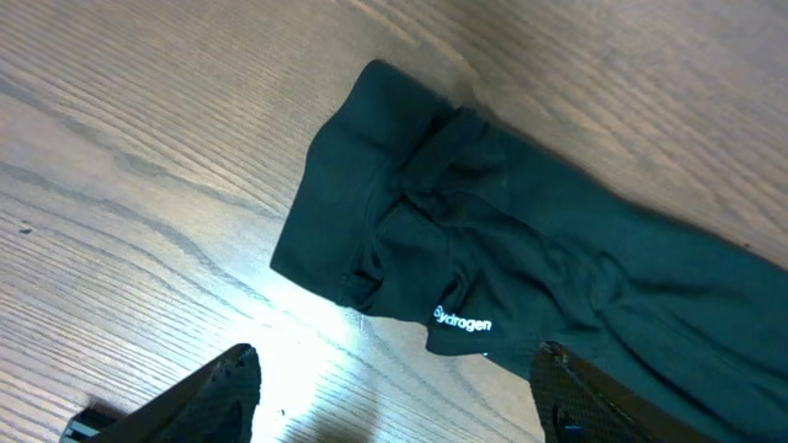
the logo seen at 472,325 distance (gripper tips) (cm): 25.8
the black fabric seen at 450,228 horizontal offset from tool tip (cm; count right as positive): +4.5
the black fabric seen at 450,228 approach depth from the fingertips (cm): 23.2
